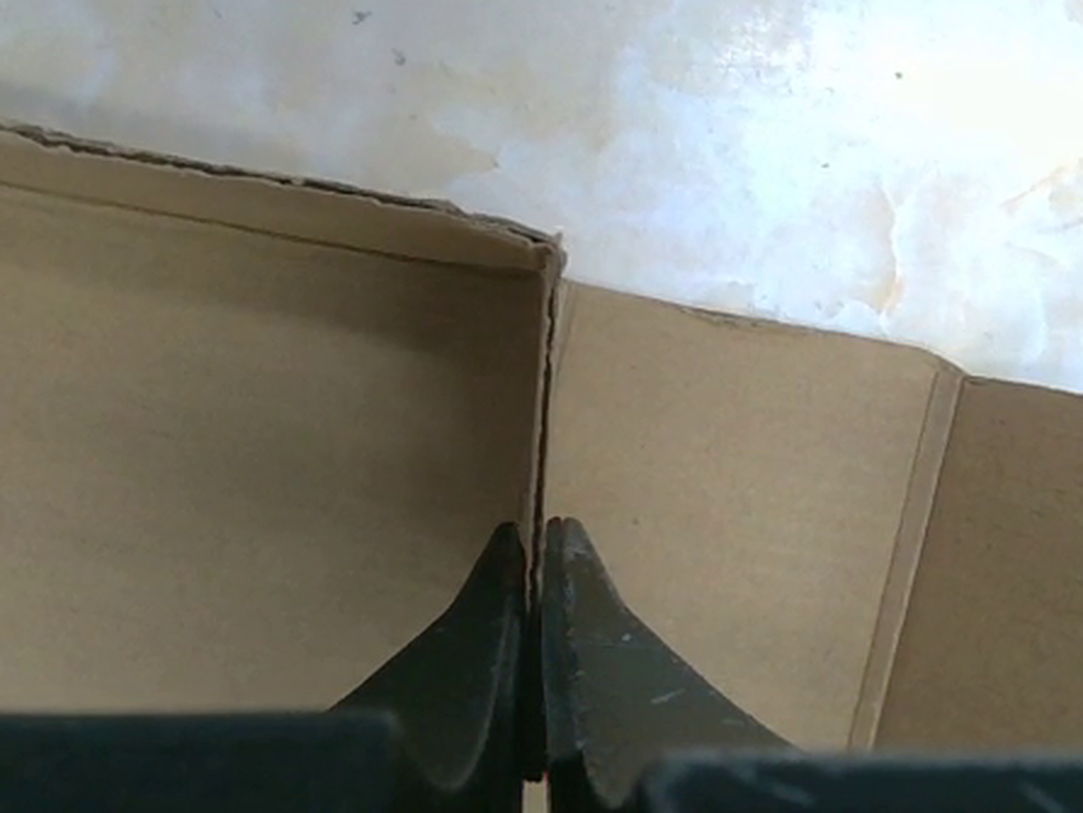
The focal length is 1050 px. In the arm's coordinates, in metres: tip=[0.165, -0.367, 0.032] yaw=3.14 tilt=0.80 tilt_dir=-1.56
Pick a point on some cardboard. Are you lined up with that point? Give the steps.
Cardboard: at (13, 421)
Spot straight below the gripper: (544, 517)
Offset right in the image ≈ -0.088 m
Offset up in the image ≈ 0.016 m
Image right, in the arm's axes = (cos(yaw), sin(yaw)) = (cos(3.14), sin(3.14)) = (-1.000, 0.002)
Image up, in the arm's axes = (-sin(yaw), cos(yaw)) = (-0.002, -1.000)
Move = offset right × image right + offset up × image up = -0.088 × (-1.000, 0.002) + 0.016 × (-0.002, -1.000) = (0.088, -0.016) m
Goal = tip + move = (0.165, -0.367) + (0.088, -0.016) = (0.253, -0.383) m
Length of the move = √(0.088² + (-0.016)²) = 0.089 m
Lined up (within 0.02 m)? 0.089 ≥ 0.02, so no
